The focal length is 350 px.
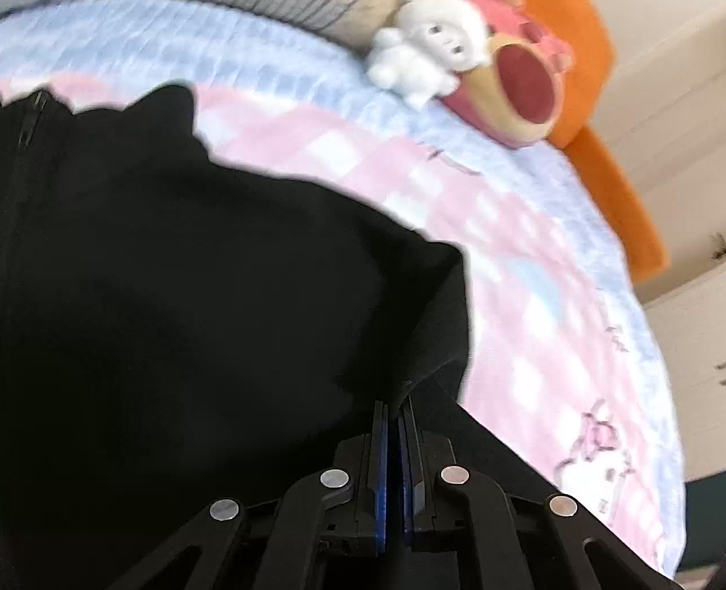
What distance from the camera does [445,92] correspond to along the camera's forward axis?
0.402m

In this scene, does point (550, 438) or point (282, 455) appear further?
point (550, 438)

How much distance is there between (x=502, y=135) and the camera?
500mm

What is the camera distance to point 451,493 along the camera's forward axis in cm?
6.2

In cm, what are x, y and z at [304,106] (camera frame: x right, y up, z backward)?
(-5.0, 15.7, -25.8)

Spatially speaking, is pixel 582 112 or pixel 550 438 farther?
pixel 582 112

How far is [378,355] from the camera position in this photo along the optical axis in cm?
13.0

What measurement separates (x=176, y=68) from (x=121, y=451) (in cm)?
26.4

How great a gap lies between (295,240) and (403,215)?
0.441 feet

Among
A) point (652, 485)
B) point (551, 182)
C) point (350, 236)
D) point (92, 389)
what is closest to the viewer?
point (92, 389)

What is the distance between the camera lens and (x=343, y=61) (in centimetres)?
35.8

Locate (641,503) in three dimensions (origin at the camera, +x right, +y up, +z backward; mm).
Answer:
(362, -267, -284)

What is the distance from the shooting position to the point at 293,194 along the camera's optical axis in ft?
0.472

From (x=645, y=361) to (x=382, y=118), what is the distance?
1.924ft

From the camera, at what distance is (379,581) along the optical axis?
73 mm

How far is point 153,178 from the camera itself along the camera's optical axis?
11.7 cm

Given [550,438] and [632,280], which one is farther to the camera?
[632,280]

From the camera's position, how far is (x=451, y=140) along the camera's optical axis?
16.18 inches

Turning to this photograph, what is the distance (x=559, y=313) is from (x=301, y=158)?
0.282 m

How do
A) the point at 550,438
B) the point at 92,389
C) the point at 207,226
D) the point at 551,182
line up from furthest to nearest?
the point at 551,182 > the point at 550,438 > the point at 207,226 > the point at 92,389

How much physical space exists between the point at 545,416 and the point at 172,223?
264mm

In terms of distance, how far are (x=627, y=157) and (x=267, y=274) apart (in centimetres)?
232.9

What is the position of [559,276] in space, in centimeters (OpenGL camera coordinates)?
(23.4, 2.5, -37.0)
